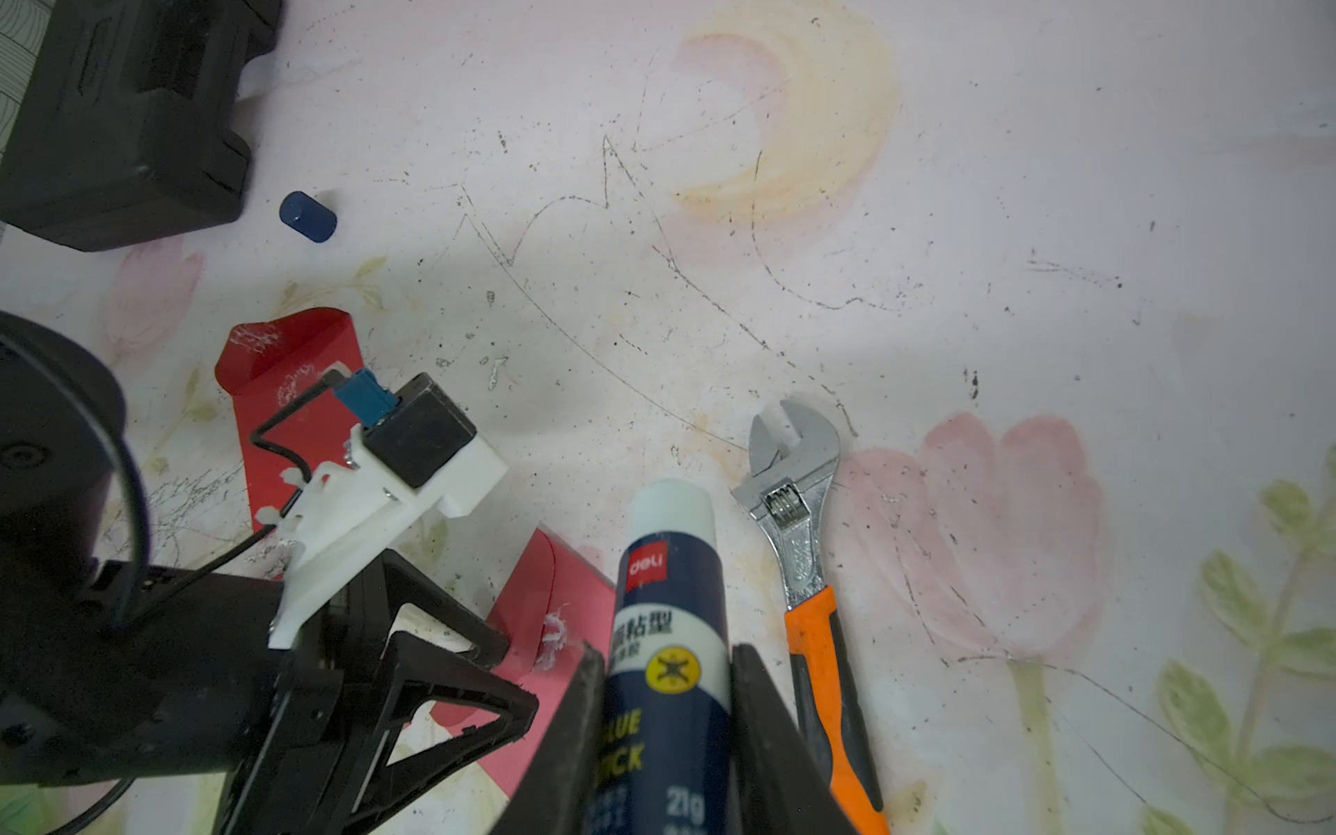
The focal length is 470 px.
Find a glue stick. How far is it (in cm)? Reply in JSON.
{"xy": [661, 792], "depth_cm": 6.3}
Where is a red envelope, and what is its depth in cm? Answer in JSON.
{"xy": [275, 358], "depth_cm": 33.2}
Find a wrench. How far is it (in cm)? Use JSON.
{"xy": [786, 488], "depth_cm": 22.3}
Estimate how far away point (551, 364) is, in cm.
28.2
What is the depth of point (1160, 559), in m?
0.191
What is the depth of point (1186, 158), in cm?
21.8
